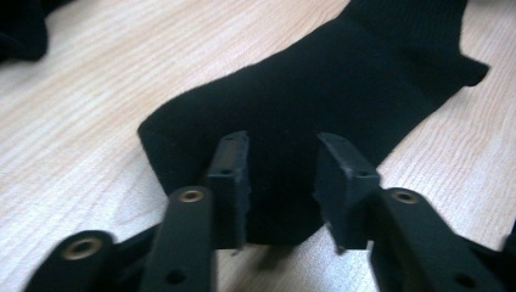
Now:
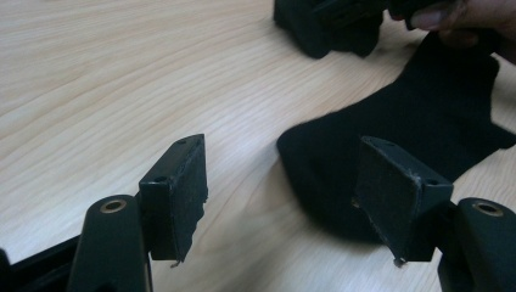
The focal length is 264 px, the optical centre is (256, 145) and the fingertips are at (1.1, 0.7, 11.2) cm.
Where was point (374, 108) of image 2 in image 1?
[305, 55]
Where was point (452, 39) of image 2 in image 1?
out of view
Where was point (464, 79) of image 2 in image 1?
[428, 2]
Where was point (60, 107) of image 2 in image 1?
out of view
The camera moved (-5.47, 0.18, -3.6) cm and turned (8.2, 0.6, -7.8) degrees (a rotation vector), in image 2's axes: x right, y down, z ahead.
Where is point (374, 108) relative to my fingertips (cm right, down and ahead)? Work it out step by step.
In image 1: (305, 55)
Lens distortion: small
Without the rotation = (305, 55) rotated by (-8.2, -0.6, 7.8) degrees = (309, 102)
Parallax in x = 309 − 374 = -65 px
Pixels from centre = 309 − 256 = 53 px
Depth = (focal length × move right − pixels from centre × move ahead) ÷ parallax = (264 × (-5.47) − 53 × (-3.6)) ÷ (-65) = (-1444.08 − (-190.8)) ÷ (-65) = -1253.28 ÷ (-65) = 19.3 cm
Right of the camera = (x − centre x) × depth ÷ focal length = (374 − 256) × 19.3 ÷ 264 = 8.6 cm
Down from the camera = (y − centre y) × depth ÷ focal length = (108 − 145) × 19.3 ÷ 264 = -2.7 cm
Offset = (right, down, depth) − fingertips = (8.6, -2.7, 19.3) − (1.1, 0.7, 11.2) = (7.5, -3.4, 8.1) cm
Would the fingertips close on that exact spot? no
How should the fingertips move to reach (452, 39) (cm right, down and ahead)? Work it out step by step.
In image 1: out of view, so can't triangulate
Depth by eye ≈ 22.1 cm
Right of the camera ≈ 16.5 cm
Down from the camera ≈ -9.0 cm
Offset = (right, down, depth) − fingertips = (16.5, -9.0, 22.1) − (1.1, 0.7, 11.2) = (15.4, -9.7, 10.9) cm
Would the fingertips close on that exact spot? no
